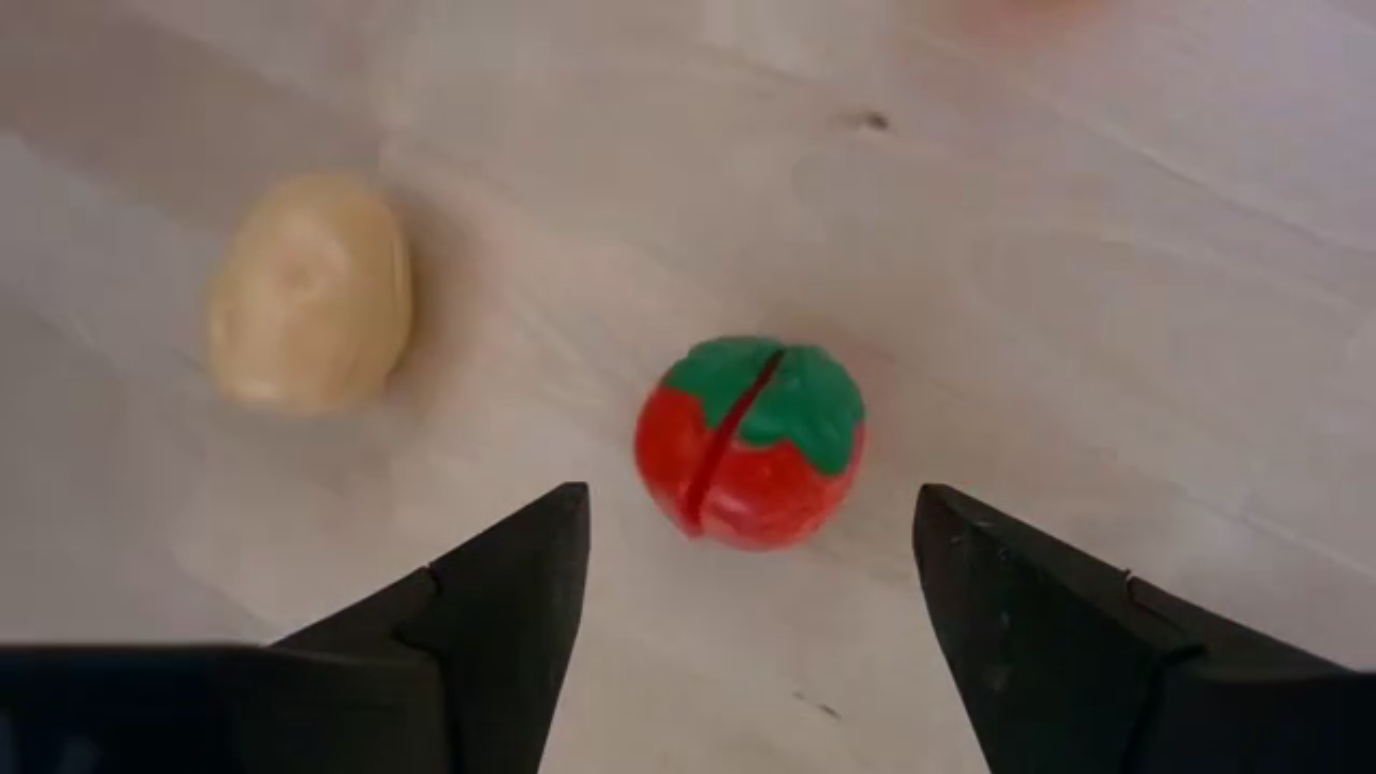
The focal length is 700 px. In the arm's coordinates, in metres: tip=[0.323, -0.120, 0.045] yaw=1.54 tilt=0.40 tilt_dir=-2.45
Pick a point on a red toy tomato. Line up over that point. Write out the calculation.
Red toy tomato: at (751, 439)
Where the gripper would land: (775, 495)
Error right in the image ~ -0.004 m
Error up in the image ~ 0.010 m
Image right, in the arm's axes = (cos(yaw), sin(yaw)) = (cos(1.54), sin(1.54)) = (0.031, 1.000)
Image up, in the arm's axes = (-sin(yaw), cos(yaw)) = (-1.000, 0.031)
Move = error right * image right + error up * image up = -0.004 * (0.031, 1.000) + 0.010 * (-1.000, 0.031) = (-0.010, -0.004) m
Target = tip + move = (0.323, -0.120) + (-0.010, -0.004) = (0.313, -0.124) m
Length of the move = sqrt((-0.010)**2 + (-0.004)**2) = 0.011 m
Lined up already (within 0.02 m)? 0.011 < 0.02, so yes
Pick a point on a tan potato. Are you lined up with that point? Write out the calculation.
Tan potato: at (312, 291)
Where the gripper would land: (775, 495)
Error right in the image ~ -0.102 m
Error up in the image ~ 0.039 m
Image right, in the arm's axes = (cos(yaw), sin(yaw)) = (cos(1.54), sin(1.54)) = (0.031, 1.000)
Image up, in the arm's axes = (-sin(yaw), cos(yaw)) = (-1.000, 0.031)
Move = error right * image right + error up * image up = -0.102 * (0.031, 1.000) + 0.039 * (-1.000, 0.031) = (-0.042, -0.101) m
Target = tip + move = (0.323, -0.120) + (-0.042, -0.101) = (0.281, -0.221) m
Length of the move = sqrt((-0.042)**2 + (-0.101)**2) = 0.109 m
Lined up (within 0.02 m)? 0.109 >= 0.02, so no
